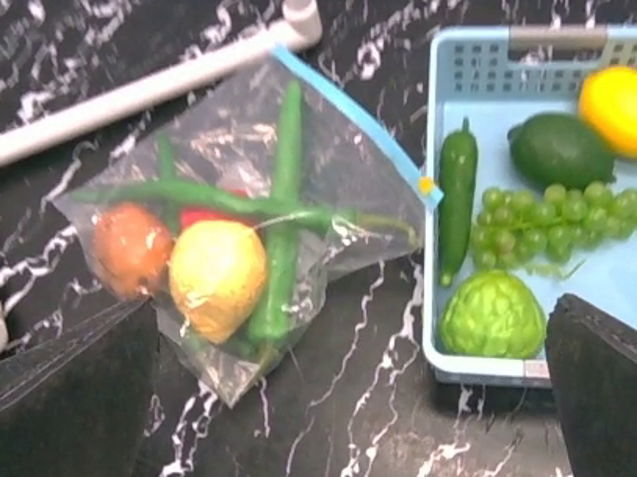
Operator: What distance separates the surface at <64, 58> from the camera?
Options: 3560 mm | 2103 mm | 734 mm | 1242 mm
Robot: 734 mm
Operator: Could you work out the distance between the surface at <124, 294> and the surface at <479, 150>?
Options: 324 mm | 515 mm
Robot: 324 mm
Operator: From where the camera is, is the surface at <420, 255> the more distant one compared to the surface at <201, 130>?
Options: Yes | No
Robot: No
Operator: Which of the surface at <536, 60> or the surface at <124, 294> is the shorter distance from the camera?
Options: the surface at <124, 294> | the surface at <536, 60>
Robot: the surface at <124, 294>
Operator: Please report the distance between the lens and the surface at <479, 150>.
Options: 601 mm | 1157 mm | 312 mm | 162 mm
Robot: 601 mm
